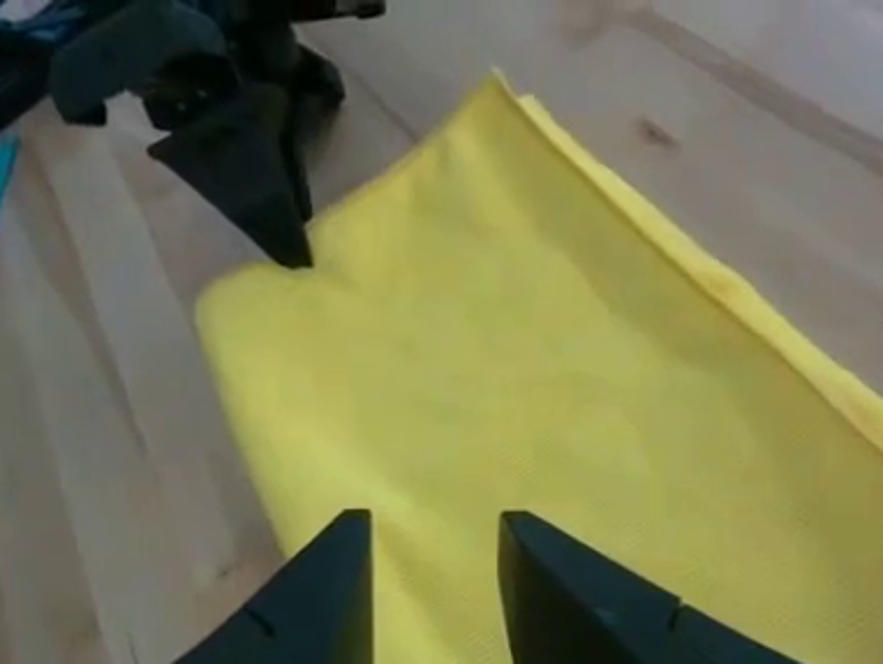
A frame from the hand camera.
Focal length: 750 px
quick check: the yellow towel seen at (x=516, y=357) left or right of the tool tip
right
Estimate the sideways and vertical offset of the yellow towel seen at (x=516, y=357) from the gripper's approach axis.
right: 4.2 cm; down: 2.6 cm
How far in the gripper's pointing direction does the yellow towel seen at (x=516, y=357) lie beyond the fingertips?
18.7 cm
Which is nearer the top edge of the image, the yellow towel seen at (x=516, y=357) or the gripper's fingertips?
the yellow towel seen at (x=516, y=357)
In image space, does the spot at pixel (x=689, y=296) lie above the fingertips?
yes
